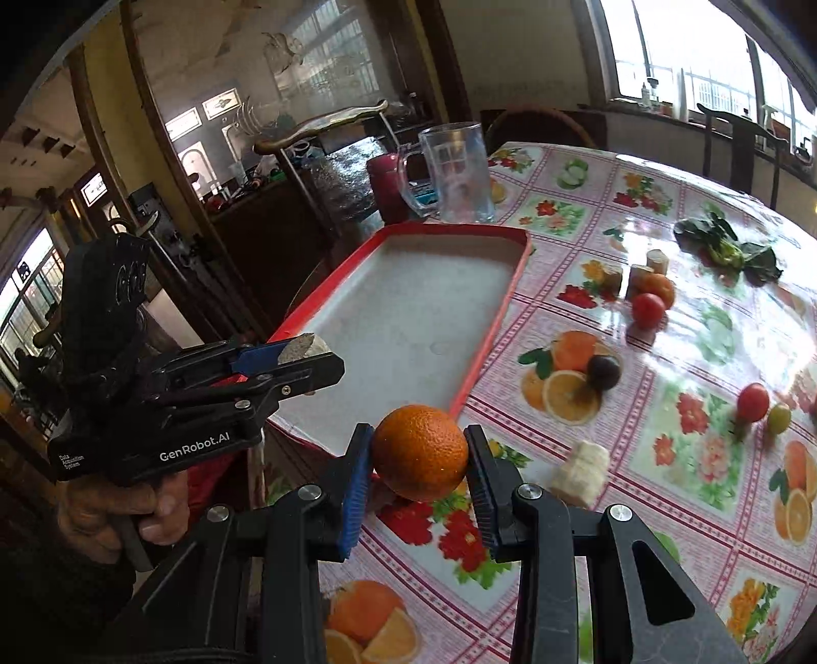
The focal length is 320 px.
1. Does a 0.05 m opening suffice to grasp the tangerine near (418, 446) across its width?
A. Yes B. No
A
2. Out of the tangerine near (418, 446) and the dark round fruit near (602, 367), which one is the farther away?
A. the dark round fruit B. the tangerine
A
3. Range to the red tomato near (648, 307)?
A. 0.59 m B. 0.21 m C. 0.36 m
B
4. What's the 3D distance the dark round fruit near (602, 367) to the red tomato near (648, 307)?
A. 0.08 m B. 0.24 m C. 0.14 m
A
